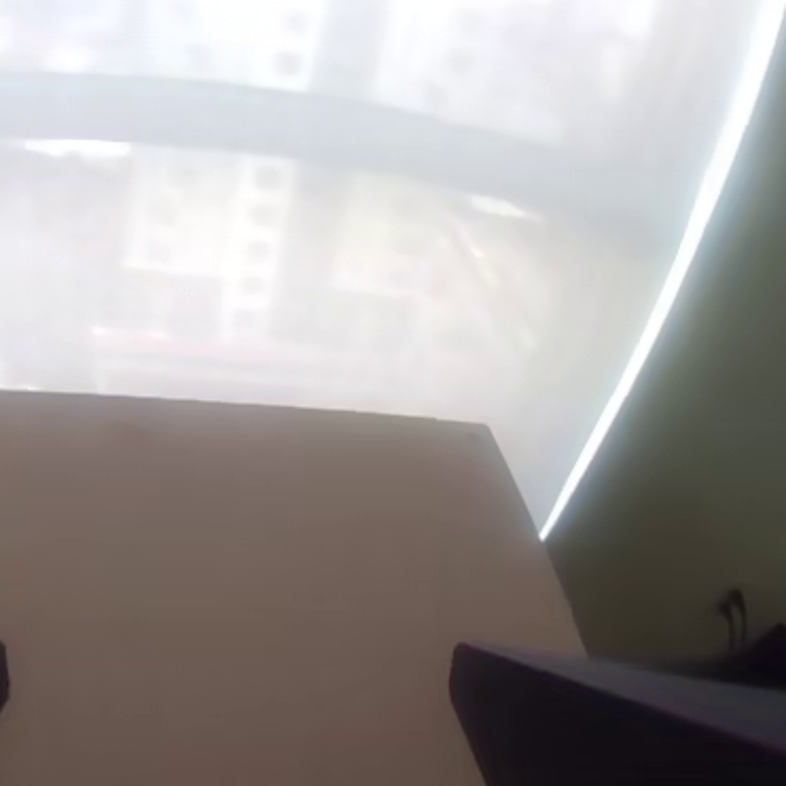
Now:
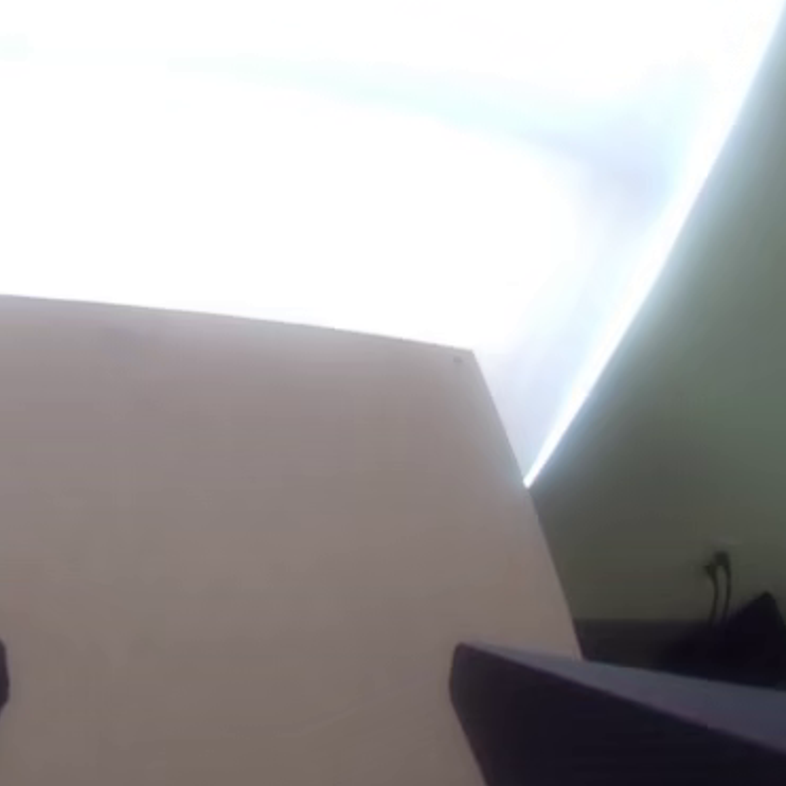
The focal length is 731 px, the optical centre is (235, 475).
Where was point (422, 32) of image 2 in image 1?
[420, 100]
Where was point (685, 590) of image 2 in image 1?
[701, 627]
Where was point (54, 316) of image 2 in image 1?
[62, 417]
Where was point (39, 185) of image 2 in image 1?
[36, 272]
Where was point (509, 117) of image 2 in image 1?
[509, 181]
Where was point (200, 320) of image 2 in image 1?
[212, 414]
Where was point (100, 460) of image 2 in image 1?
[122, 572]
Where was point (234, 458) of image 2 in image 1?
[257, 562]
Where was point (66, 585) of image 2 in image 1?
[97, 707]
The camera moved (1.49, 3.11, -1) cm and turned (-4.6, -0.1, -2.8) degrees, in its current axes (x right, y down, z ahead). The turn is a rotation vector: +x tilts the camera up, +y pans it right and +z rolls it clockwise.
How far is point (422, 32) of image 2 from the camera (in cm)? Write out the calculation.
Same point in image 1: (420, 100)
Lens distortion: too large to triangulate
Estimated depth ≈ 58.9 cm
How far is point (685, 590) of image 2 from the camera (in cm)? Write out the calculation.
Same point in image 1: (701, 627)
Lens distortion: too large to triangulate
Estimated depth ≈ 130.7 cm
